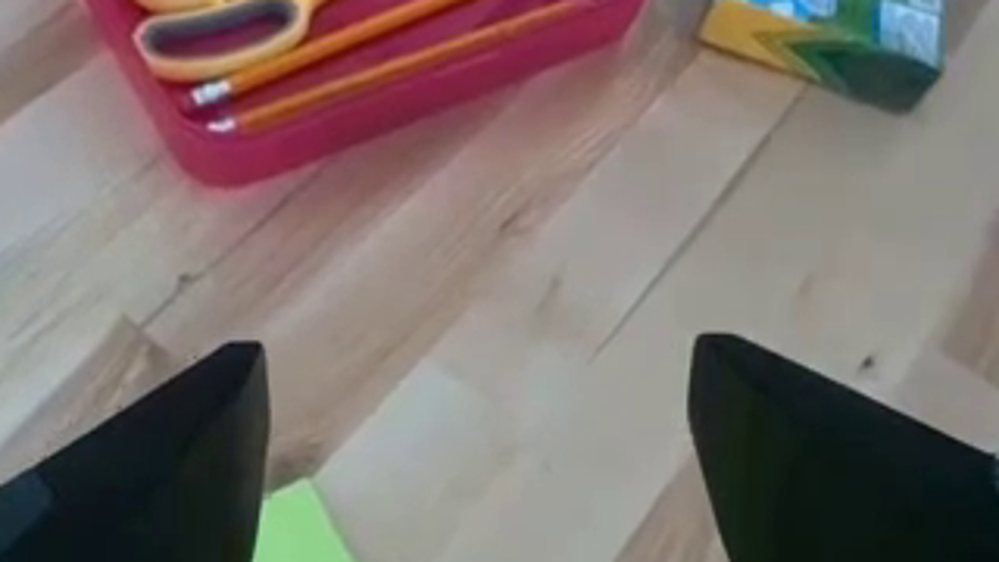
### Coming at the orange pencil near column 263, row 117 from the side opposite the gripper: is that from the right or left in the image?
Left.

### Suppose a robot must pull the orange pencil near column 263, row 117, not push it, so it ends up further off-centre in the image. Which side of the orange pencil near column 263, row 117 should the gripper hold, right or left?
Left.

